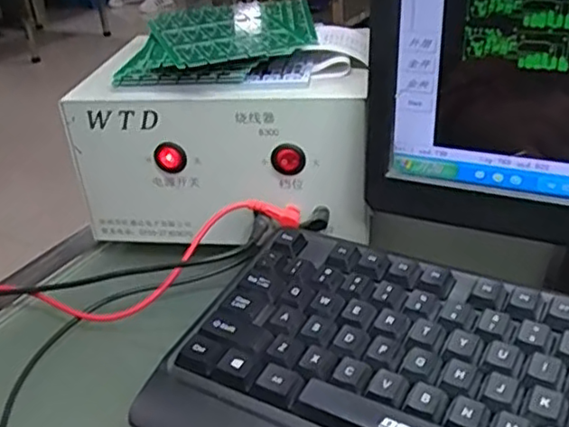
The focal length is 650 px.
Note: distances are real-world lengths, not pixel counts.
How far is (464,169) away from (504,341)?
98mm

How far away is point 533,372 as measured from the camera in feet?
0.98

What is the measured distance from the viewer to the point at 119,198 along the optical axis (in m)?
0.45

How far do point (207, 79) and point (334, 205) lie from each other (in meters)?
0.12

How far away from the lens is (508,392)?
29.2 cm

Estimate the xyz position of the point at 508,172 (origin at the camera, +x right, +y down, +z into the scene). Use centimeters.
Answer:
(12.0, -2.2, 35.0)

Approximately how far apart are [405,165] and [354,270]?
2.66 inches

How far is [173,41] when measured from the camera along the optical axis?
0.43m

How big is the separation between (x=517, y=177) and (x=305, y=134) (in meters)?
0.13

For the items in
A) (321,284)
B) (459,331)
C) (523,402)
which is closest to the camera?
(523,402)

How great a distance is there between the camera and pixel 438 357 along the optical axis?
31.4cm

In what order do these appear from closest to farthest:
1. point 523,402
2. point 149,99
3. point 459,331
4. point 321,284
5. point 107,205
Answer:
point 523,402, point 459,331, point 321,284, point 149,99, point 107,205

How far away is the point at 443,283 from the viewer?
0.35m

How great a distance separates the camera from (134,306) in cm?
41.2

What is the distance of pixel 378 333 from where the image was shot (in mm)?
331

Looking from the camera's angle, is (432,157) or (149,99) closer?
(432,157)

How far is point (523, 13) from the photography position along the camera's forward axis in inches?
12.57

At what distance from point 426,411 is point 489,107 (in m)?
0.42

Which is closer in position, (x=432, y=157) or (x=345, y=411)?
(x=345, y=411)

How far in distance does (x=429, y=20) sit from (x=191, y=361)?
21.7 cm

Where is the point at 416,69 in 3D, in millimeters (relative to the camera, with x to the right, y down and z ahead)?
(72, -78, 354)

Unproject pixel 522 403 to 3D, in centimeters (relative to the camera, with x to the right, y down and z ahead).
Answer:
(10.5, 8.4, 28.7)

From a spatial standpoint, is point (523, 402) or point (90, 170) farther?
point (90, 170)
